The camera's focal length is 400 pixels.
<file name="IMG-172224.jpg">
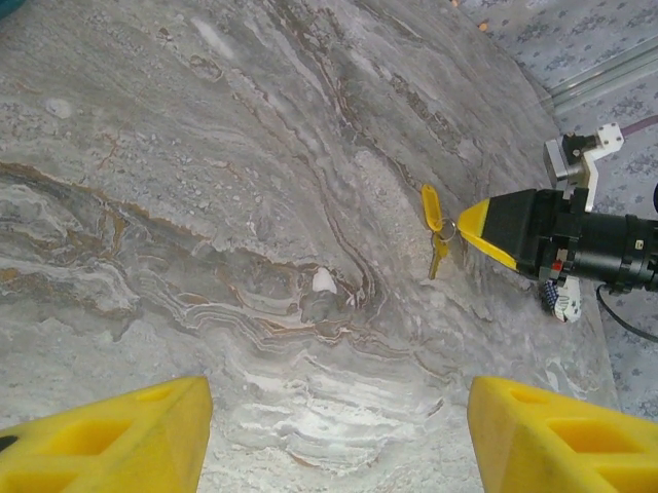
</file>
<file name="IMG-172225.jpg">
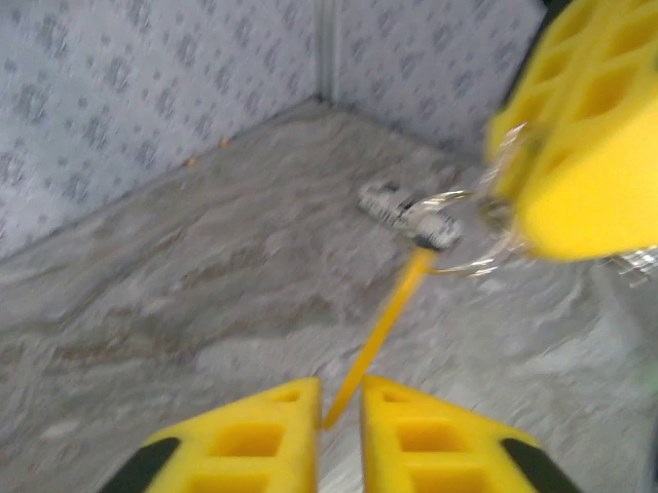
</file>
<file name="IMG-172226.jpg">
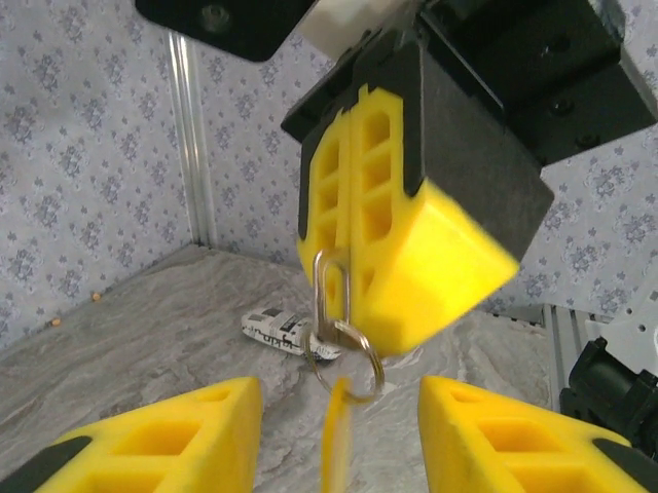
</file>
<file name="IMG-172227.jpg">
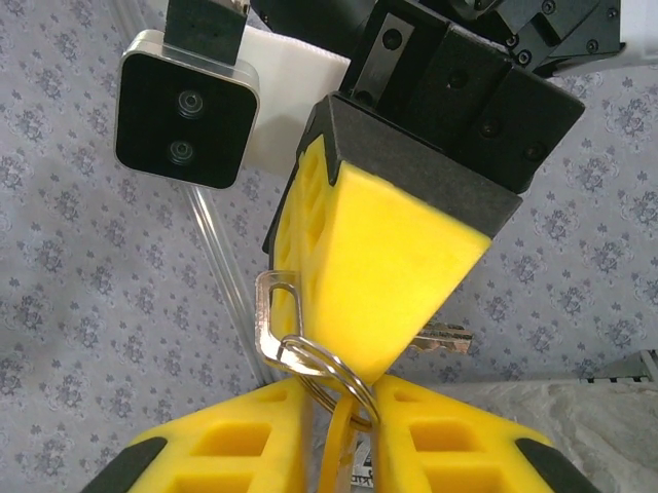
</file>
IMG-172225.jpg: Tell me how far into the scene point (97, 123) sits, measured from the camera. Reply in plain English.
The camera is 56.8 cm from point (97, 123).
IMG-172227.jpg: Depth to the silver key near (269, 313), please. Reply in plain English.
It's roughly 7.9 cm from the lens.
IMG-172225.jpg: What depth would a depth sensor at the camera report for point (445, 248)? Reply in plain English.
That's 56.4 cm.
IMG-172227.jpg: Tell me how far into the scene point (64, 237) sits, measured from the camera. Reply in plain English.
Close to 62.6 cm.
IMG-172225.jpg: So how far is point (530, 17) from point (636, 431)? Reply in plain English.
Just about 56.3 cm.
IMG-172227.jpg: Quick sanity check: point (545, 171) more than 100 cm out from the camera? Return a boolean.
false
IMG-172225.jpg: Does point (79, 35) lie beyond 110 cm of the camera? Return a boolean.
false
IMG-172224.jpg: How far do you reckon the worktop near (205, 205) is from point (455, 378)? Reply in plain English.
I get 25.8 cm.
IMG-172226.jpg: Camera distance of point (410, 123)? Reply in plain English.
It's 8.9 cm away.
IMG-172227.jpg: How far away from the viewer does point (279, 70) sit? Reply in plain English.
I'd say 14.1 cm.
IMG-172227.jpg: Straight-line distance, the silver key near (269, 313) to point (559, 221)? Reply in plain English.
roughly 65.2 cm
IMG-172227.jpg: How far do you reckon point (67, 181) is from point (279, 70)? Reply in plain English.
Around 65.3 cm.
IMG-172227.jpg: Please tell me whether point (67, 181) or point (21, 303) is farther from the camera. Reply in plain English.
That's point (67, 181).
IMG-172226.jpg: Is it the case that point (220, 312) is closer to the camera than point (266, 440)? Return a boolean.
false
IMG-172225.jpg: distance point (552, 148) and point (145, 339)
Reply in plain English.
I'd say 47.2 cm.
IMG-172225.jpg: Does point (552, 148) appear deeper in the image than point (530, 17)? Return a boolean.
false
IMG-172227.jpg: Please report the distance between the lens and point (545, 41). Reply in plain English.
That's 17.8 cm.
